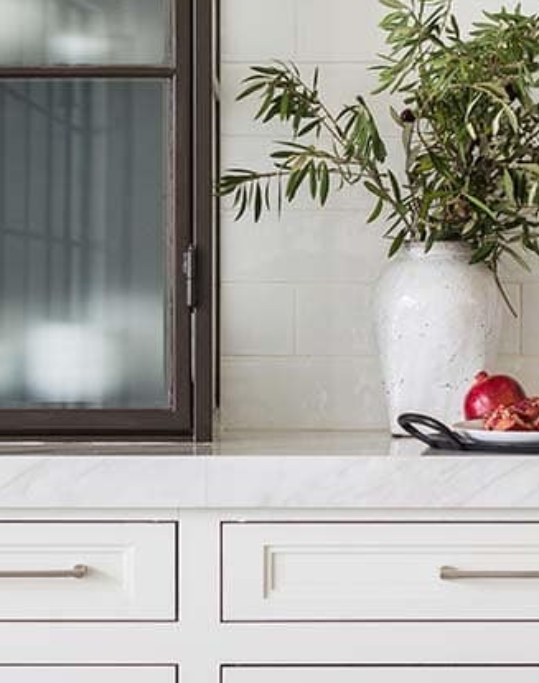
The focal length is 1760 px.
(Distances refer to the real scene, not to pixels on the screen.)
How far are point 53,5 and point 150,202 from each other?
31cm

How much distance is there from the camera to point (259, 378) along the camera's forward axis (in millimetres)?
2870

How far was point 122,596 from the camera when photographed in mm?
2312

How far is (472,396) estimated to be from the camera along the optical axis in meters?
2.48

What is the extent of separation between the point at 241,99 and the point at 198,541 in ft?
2.72

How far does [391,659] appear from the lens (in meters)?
2.31

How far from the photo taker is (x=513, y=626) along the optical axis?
230 centimetres

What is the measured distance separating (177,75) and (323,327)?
1.85ft

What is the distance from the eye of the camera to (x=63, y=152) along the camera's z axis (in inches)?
99.3

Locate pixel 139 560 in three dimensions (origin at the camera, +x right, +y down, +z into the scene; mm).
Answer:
(-168, 280, 2311)

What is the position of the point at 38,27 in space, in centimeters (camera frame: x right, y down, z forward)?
(-33, -45, 251)

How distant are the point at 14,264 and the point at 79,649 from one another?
0.56 metres

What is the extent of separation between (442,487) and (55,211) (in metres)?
0.69

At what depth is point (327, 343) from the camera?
9.39ft

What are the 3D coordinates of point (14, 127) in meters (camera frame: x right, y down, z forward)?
(-0.37, -0.31, 2.52)

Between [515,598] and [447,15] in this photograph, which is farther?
[447,15]

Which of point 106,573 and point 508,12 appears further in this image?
point 508,12

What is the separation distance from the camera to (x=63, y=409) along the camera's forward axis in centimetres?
252

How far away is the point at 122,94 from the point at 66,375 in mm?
408

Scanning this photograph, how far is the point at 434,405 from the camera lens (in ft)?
8.61
